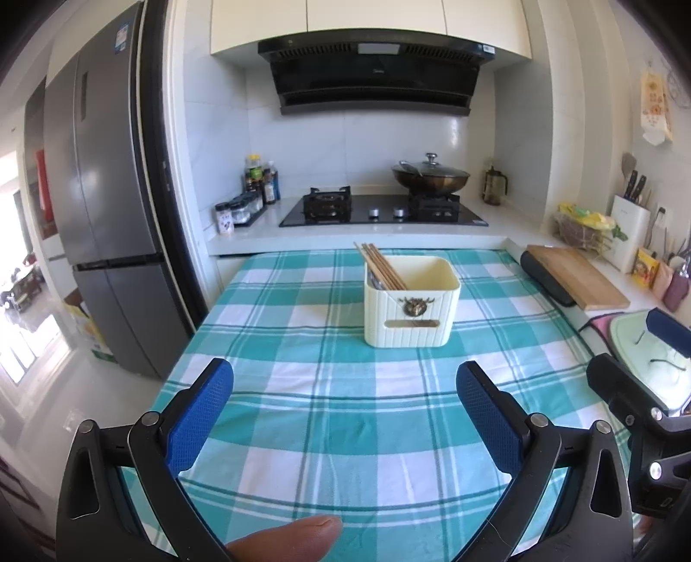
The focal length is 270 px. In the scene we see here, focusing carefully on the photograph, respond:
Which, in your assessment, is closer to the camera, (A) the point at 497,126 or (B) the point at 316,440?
(B) the point at 316,440

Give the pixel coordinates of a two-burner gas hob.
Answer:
(381, 209)

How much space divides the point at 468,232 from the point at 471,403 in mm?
813

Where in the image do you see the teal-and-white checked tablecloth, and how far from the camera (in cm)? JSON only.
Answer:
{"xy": [345, 415], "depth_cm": 35.3}

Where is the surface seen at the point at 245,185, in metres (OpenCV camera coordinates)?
(-0.449, -0.463, 1.104)

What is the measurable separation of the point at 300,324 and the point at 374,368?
0.186m

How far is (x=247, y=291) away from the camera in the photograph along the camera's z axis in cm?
64.9

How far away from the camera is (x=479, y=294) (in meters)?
0.590

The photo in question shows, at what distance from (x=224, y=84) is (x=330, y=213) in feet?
2.406

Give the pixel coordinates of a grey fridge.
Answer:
(107,215)

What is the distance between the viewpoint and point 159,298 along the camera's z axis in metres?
0.878

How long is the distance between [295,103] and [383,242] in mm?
772

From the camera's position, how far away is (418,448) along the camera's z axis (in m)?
0.297

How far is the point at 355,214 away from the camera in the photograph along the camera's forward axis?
95.3cm

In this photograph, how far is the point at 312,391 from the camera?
0.393m

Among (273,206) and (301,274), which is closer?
(301,274)

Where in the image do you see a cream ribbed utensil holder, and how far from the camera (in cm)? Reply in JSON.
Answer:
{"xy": [412, 302], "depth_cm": 40.7}

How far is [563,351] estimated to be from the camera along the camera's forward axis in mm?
394

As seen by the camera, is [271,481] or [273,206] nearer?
[271,481]

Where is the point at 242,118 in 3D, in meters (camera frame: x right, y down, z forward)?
(-0.471, -0.781, 1.002)

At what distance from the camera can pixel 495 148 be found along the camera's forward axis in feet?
3.497

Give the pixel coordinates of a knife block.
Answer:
(631,235)
